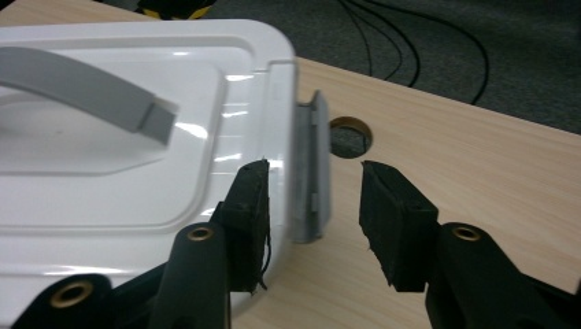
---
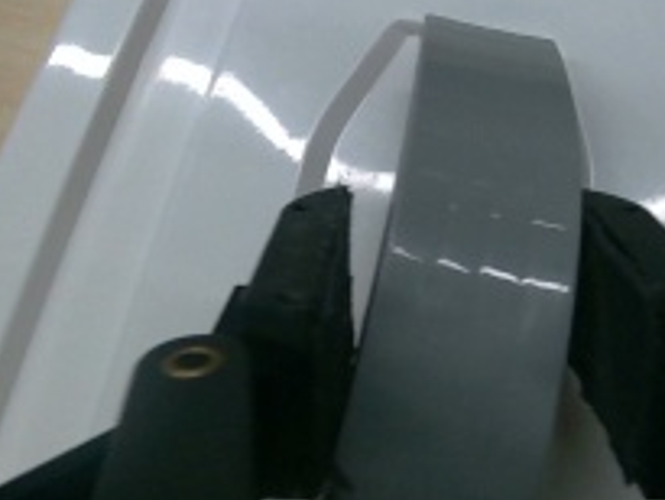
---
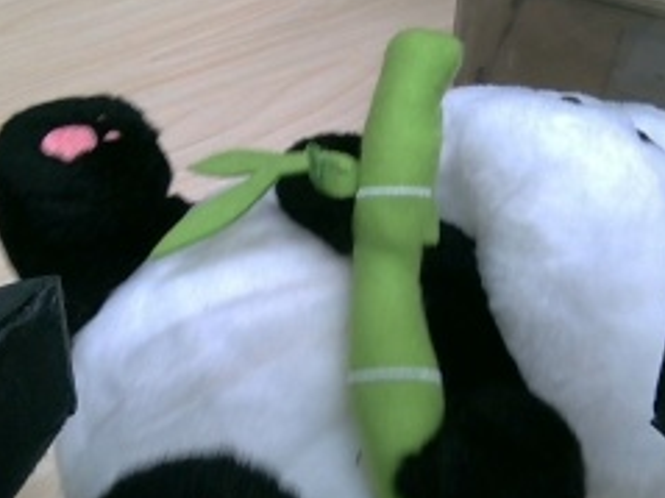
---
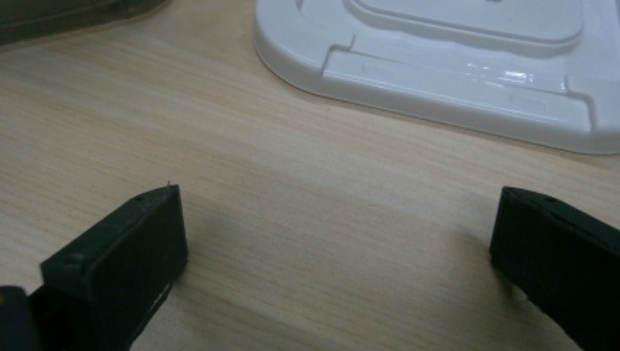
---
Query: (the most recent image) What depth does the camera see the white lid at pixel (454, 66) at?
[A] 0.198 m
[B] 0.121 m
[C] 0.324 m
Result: B
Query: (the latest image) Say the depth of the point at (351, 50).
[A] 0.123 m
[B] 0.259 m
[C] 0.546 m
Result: A
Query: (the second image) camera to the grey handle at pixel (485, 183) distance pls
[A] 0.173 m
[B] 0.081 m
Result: B
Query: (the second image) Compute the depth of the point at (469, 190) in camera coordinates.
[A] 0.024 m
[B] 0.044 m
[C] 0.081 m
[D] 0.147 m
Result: C
